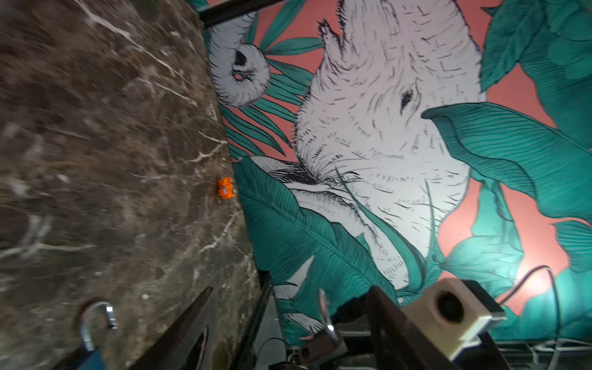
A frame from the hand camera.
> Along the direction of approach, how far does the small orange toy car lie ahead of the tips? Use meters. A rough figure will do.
0.35 metres ahead.
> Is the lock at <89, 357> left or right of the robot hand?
The lock at <89, 357>? left.
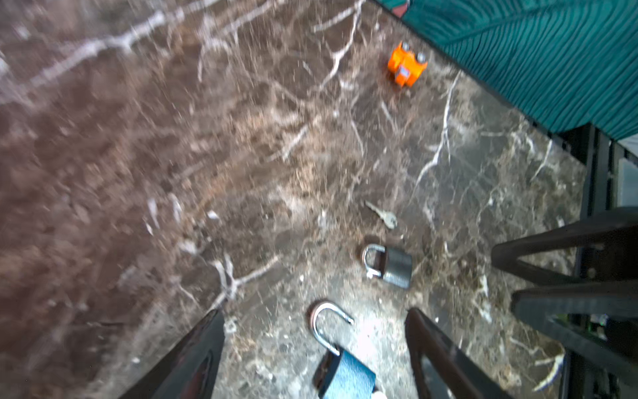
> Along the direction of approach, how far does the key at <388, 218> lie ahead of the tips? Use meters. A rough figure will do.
0.14 metres ahead.
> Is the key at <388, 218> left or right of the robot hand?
The key at <388, 218>? right.
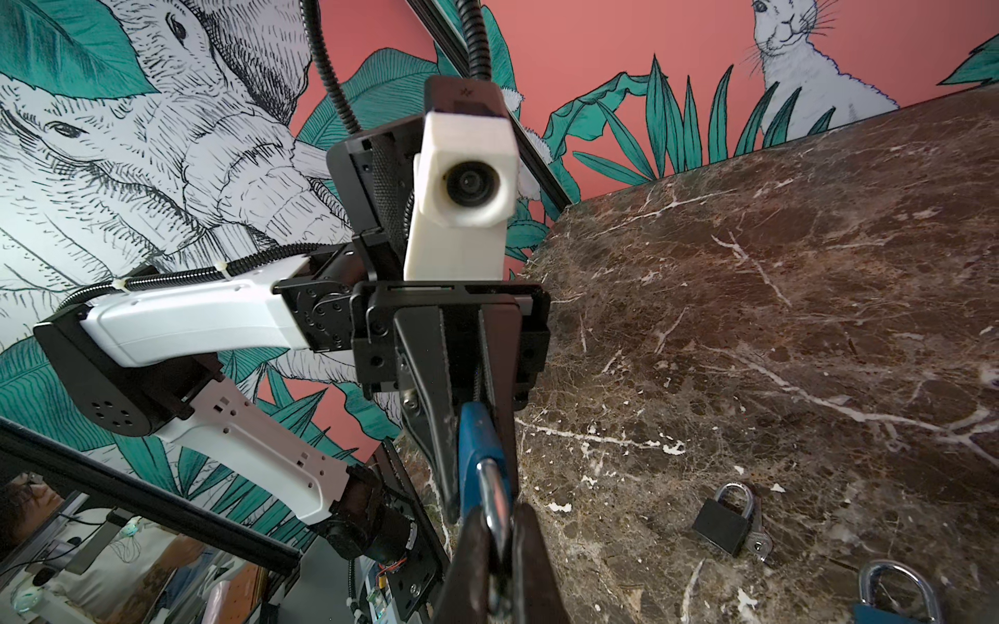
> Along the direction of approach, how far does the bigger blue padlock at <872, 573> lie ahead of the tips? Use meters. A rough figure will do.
0.06 metres ahead.
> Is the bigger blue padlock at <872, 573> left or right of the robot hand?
The bigger blue padlock at <872, 573>? right.
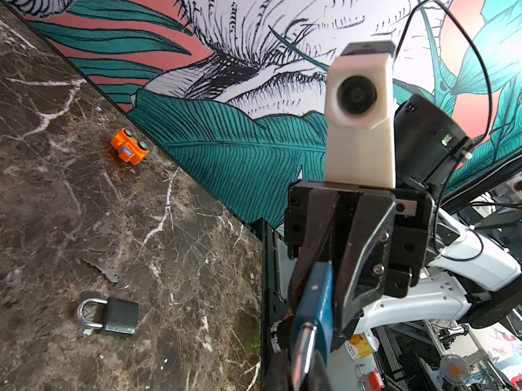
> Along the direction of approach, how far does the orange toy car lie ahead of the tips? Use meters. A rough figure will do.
0.31 metres ahead.
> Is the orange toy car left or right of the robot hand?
The orange toy car? left.
